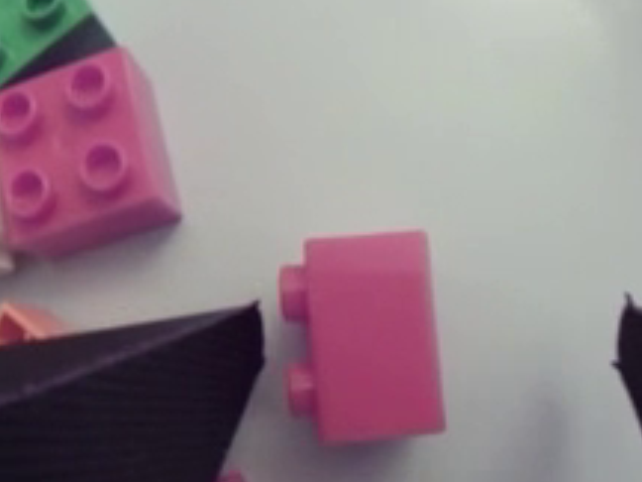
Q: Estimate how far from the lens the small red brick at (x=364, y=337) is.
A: about 102 mm
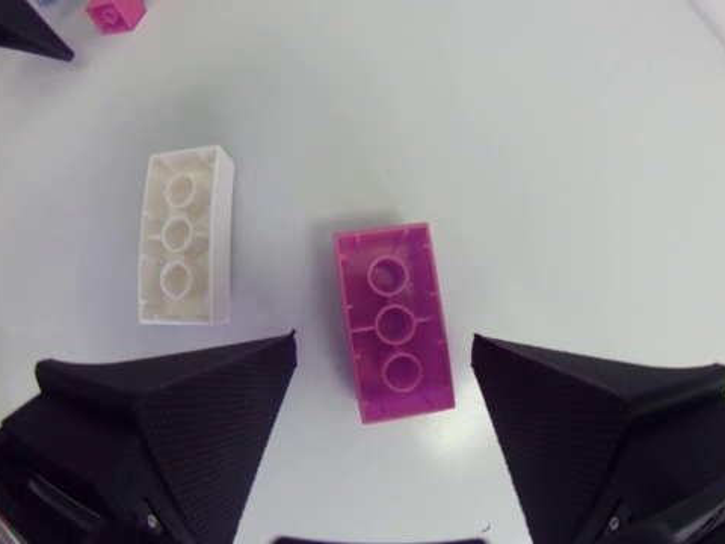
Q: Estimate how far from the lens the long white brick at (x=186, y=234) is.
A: about 109 mm
